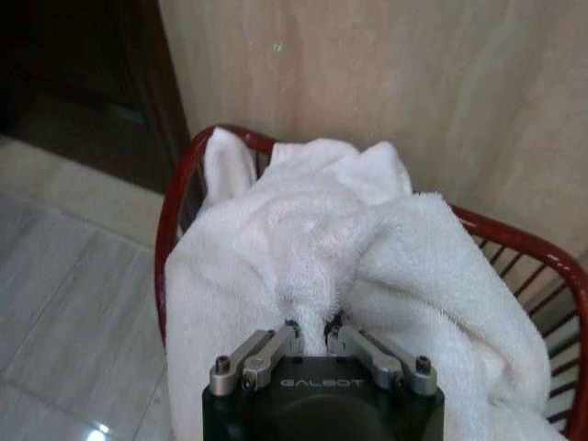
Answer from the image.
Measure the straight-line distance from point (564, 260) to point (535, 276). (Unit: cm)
3.7
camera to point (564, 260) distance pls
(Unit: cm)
32.5
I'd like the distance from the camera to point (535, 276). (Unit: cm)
35.8
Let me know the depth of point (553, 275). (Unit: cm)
35.3
